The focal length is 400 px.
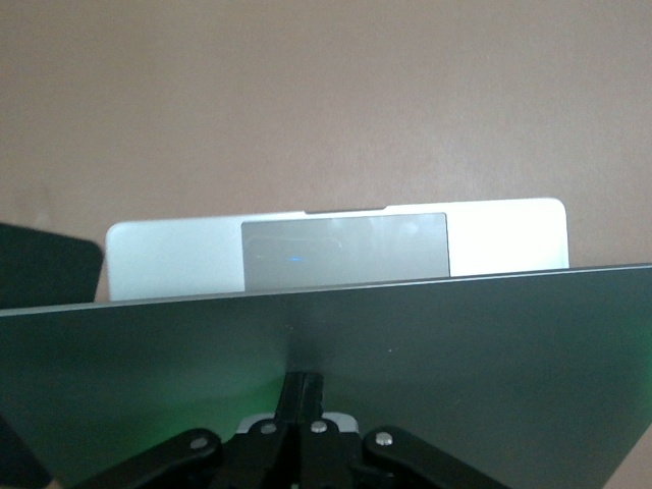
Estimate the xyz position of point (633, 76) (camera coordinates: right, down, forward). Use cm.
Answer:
(21.8, -12.4, 28.1)

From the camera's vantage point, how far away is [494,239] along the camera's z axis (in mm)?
268

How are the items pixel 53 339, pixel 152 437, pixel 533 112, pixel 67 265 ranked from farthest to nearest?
pixel 533 112 → pixel 67 265 → pixel 152 437 → pixel 53 339

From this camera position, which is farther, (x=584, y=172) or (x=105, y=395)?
(x=584, y=172)

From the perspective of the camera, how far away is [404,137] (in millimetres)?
269

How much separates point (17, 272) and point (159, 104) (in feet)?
0.463

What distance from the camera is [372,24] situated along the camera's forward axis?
270 mm

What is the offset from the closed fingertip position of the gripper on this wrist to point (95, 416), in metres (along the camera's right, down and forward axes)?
(-0.091, 0.010, 0.004)

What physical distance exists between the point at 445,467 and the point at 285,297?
3.07 inches

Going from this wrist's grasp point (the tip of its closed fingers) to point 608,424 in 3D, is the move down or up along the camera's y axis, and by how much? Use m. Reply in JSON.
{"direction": "down", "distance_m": 0.027}

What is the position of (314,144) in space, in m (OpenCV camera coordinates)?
(-0.010, -0.070, 0.265)

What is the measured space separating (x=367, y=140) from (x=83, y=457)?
0.236m

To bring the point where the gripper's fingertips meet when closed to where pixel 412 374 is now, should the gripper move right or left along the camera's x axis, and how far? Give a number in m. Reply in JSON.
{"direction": "right", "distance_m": 0.046}

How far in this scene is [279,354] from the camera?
0.160m

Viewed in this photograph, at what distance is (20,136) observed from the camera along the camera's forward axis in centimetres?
25.3

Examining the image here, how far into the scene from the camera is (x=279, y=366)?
0.535ft

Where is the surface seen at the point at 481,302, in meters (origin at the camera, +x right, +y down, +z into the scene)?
(0.061, 0.021, 0.158)

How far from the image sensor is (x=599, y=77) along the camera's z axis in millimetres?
280

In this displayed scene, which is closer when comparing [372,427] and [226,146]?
[372,427]

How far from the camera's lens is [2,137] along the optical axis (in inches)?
9.92

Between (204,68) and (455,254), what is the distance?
0.209 m

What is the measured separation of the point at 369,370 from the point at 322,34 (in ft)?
0.731

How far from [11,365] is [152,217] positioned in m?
0.123

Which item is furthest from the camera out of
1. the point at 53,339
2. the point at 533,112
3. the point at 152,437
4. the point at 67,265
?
the point at 533,112

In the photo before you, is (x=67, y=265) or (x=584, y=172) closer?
(x=67, y=265)

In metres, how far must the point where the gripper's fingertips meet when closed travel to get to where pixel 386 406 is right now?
0.039

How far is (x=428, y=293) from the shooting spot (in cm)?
15.4
